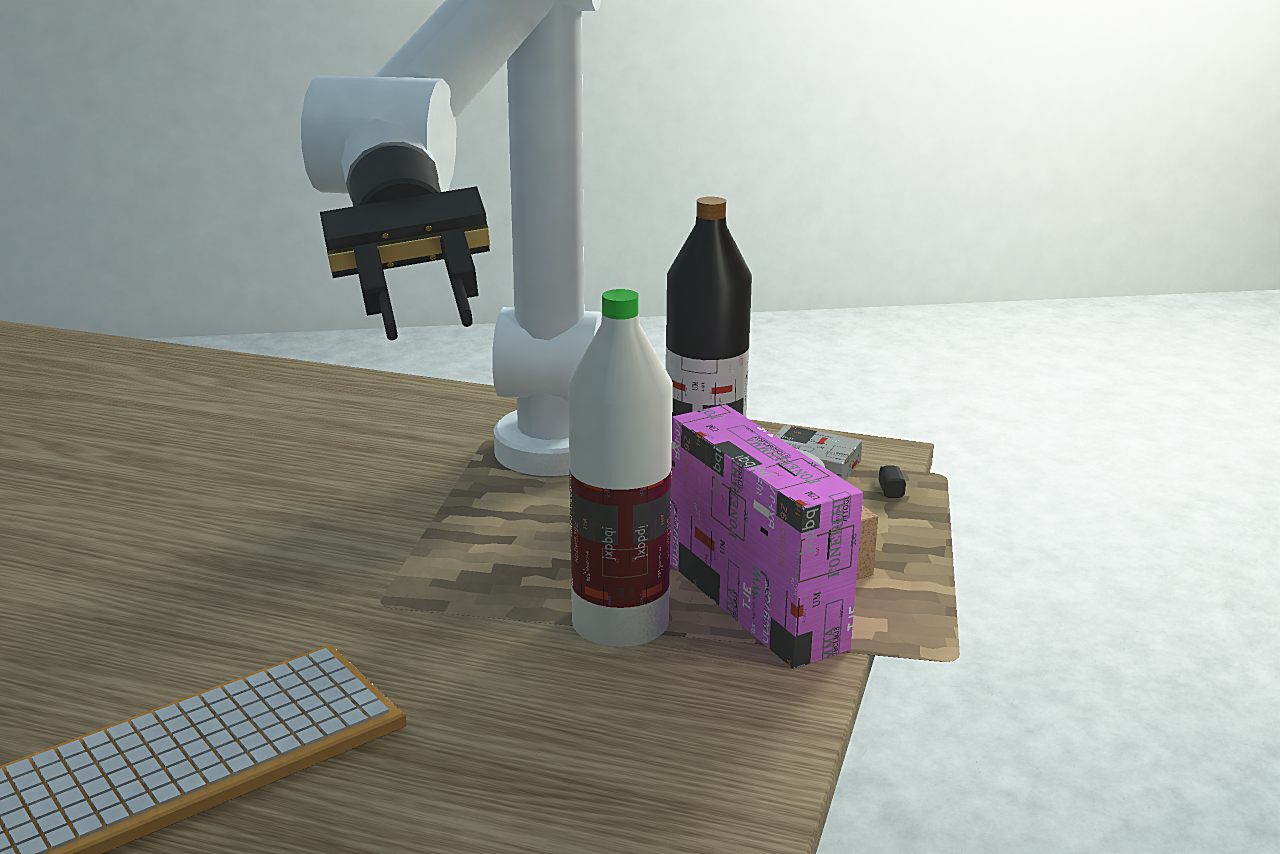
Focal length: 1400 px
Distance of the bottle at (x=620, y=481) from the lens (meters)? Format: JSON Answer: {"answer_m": 1.16}
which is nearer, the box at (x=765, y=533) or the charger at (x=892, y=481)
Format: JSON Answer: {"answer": "box"}
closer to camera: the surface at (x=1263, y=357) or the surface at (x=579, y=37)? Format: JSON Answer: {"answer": "surface at (x=579, y=37)"}
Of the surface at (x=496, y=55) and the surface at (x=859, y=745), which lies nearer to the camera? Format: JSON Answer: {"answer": "surface at (x=496, y=55)"}
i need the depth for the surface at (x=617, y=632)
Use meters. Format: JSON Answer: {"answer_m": 1.23}
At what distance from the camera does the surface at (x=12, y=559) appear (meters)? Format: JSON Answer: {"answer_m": 1.37}
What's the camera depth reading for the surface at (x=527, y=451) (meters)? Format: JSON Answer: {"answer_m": 1.52}
